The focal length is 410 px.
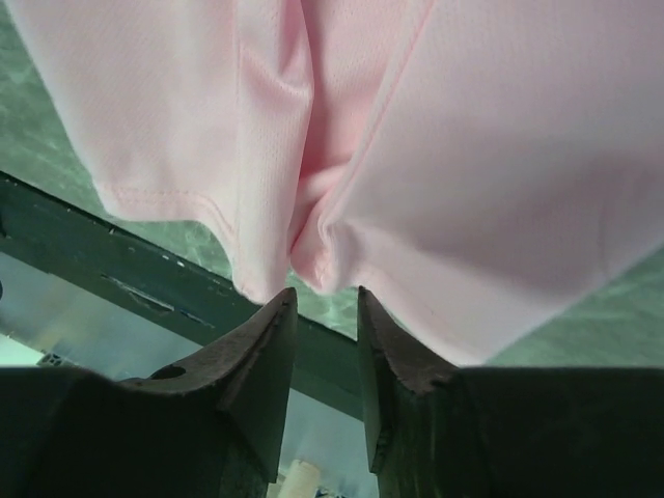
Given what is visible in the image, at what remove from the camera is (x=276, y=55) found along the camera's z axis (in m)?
0.124

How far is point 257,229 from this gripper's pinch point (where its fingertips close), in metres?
0.036

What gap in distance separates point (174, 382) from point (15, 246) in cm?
37.4

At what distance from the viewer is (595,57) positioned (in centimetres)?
10.1

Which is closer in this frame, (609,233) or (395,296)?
(609,233)

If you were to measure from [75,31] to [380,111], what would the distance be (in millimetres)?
122

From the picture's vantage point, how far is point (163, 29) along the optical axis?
0.463 feet

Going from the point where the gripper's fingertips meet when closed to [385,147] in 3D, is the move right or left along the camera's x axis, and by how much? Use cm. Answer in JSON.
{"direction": "right", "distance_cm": 2.0}

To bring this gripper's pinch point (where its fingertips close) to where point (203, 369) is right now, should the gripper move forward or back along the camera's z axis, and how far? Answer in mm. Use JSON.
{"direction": "back", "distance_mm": 73}

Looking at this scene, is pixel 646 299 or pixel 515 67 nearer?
pixel 515 67

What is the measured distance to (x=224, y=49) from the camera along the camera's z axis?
0.452 feet

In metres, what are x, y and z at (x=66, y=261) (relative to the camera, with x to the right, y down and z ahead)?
(-0.221, 0.012, 0.327)

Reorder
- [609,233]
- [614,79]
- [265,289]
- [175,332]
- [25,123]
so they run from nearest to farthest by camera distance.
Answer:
1. [614,79]
2. [609,233]
3. [265,289]
4. [25,123]
5. [175,332]

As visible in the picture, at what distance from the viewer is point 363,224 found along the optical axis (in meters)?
0.158

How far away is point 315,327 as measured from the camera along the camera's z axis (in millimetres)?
261

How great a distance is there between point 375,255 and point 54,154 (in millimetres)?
193

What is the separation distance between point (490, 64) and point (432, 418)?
4.02 inches

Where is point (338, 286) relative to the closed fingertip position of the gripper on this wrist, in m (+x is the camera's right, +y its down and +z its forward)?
(0.005, -0.001, 0.025)

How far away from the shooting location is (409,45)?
0.372ft

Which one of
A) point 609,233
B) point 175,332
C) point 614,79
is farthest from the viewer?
point 175,332

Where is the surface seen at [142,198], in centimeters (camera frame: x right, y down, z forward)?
(-9.6, -2.3, 19.7)

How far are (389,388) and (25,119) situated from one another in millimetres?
247

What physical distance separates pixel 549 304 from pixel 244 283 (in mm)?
124

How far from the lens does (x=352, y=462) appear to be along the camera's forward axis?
0.475 meters

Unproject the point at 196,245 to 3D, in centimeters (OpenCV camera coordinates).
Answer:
(-8.5, -0.1, 24.2)

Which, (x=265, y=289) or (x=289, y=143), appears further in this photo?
(x=265, y=289)

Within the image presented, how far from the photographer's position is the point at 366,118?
0.137 meters
